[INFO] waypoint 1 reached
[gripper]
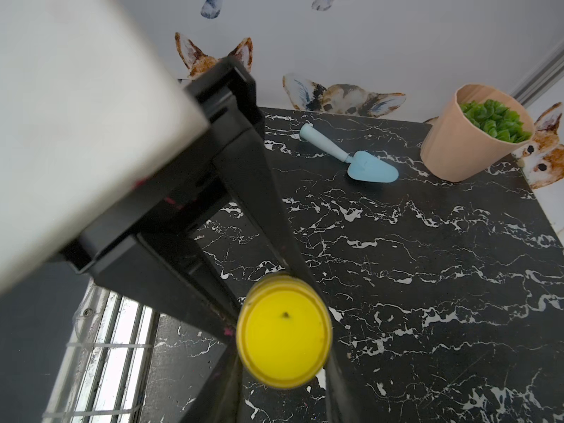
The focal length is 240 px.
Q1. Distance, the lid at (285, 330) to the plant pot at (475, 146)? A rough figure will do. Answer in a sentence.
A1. It comes to 45 cm.

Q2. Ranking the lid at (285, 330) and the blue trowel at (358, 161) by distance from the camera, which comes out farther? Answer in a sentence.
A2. The more distant is the blue trowel.

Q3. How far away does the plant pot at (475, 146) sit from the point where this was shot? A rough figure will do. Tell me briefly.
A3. Maybe 38 cm.

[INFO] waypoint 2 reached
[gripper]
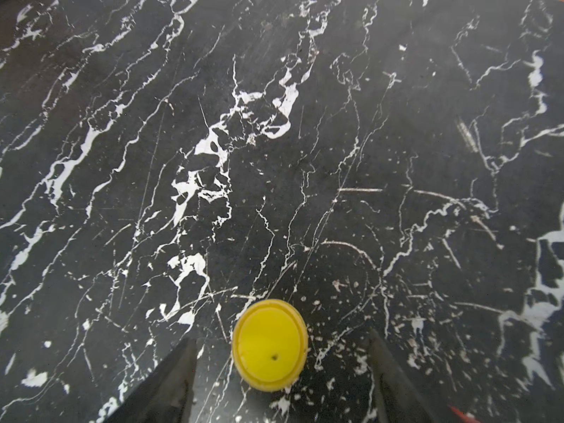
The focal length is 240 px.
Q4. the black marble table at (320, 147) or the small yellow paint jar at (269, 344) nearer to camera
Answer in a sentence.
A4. The closer one is the small yellow paint jar.

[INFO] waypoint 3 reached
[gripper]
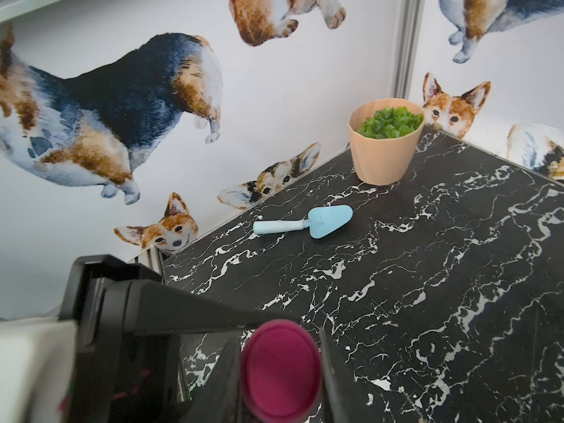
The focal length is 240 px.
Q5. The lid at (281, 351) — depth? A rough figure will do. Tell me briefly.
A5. Looks like 9 cm.

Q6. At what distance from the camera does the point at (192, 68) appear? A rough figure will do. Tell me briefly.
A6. 39 cm, roughly.

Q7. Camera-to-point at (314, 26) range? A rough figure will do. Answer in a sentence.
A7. It's about 44 cm away.

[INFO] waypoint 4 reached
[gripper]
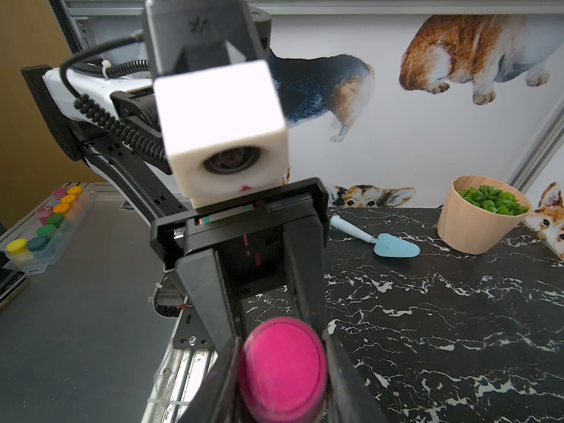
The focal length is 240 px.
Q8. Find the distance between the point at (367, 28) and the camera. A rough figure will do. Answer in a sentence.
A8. The depth is 45 cm.

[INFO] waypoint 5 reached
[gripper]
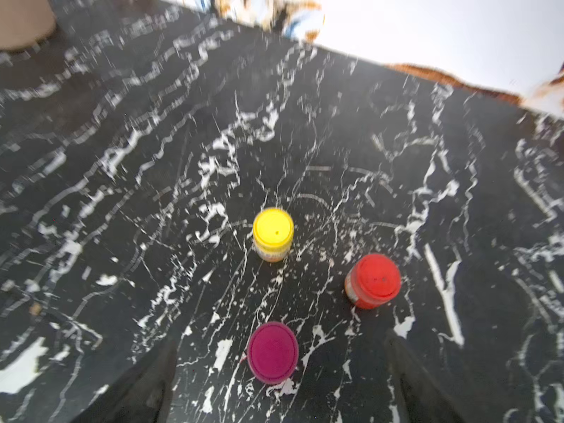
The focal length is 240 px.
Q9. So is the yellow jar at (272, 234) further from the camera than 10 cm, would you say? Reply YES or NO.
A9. YES

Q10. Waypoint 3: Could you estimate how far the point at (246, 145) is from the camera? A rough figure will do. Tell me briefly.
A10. Maybe 51 cm.

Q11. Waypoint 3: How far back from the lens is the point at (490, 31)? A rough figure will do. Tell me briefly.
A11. Close to 43 cm.

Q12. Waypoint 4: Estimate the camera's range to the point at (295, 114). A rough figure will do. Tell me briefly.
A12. About 55 cm.

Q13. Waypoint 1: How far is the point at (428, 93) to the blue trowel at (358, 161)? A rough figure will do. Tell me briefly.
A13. Roughly 26 cm.

